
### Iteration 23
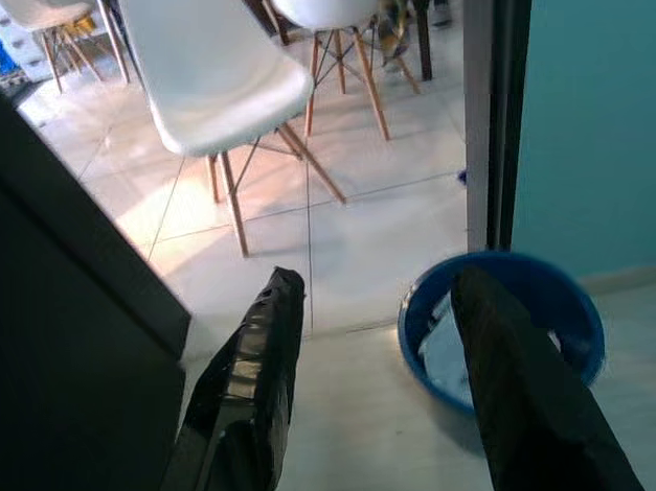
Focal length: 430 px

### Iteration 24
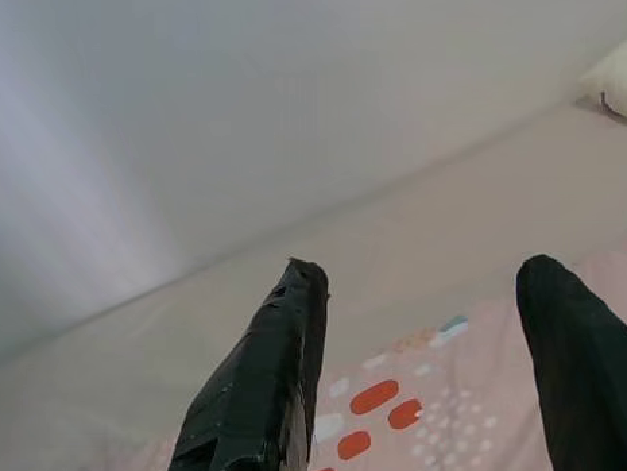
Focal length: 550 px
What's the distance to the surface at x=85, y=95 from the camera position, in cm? roughly 83.9 centimetres
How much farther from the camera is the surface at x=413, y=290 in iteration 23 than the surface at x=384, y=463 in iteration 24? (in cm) 37.5 centimetres
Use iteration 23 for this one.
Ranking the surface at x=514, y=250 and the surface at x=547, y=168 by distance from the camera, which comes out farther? the surface at x=514, y=250
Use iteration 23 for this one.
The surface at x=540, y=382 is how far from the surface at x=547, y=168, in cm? roughly 72.3 centimetres
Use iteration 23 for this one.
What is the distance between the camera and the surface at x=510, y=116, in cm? roughly 63.7 centimetres
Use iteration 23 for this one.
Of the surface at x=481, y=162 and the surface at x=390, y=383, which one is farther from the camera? the surface at x=390, y=383
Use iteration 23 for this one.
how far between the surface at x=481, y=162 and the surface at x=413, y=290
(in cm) roughly 28.3 centimetres
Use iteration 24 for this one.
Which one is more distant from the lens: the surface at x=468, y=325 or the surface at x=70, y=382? the surface at x=70, y=382
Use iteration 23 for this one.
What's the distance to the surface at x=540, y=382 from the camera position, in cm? roughly 6.8 centimetres
